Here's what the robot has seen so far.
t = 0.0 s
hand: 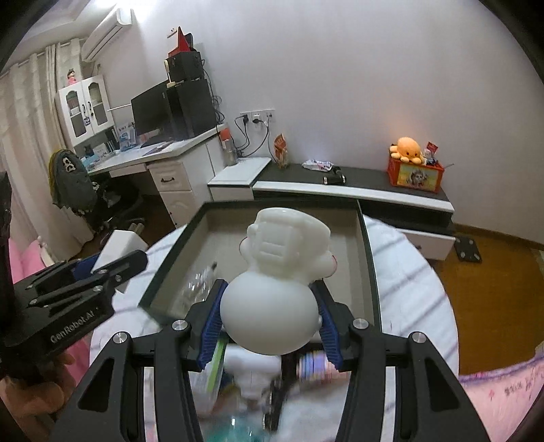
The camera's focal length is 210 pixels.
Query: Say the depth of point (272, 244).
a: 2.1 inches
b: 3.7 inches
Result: b: 3.7 inches
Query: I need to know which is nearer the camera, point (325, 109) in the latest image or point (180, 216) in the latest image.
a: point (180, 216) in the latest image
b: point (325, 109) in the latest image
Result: b: point (325, 109) in the latest image
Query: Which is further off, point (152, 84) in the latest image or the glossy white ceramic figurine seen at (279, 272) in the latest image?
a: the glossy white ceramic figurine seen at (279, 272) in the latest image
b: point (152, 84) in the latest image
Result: b: point (152, 84) in the latest image
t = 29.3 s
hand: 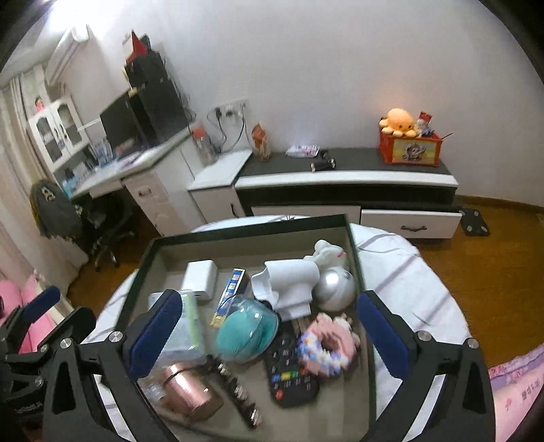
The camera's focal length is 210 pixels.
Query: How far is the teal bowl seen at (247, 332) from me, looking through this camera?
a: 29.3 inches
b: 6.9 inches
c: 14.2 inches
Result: b: 6.9 inches
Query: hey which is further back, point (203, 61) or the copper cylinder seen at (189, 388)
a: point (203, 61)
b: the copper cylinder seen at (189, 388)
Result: a: point (203, 61)
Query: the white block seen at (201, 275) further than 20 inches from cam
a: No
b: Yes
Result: a: No
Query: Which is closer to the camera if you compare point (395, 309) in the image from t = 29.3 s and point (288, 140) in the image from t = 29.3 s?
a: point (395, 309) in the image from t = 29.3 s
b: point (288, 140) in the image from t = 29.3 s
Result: a: point (395, 309) in the image from t = 29.3 s
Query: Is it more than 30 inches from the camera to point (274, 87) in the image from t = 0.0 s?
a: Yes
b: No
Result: a: Yes
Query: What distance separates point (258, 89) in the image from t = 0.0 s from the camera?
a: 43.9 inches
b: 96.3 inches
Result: a: 43.9 inches
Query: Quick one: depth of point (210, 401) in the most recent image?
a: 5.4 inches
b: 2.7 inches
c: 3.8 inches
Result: a: 5.4 inches
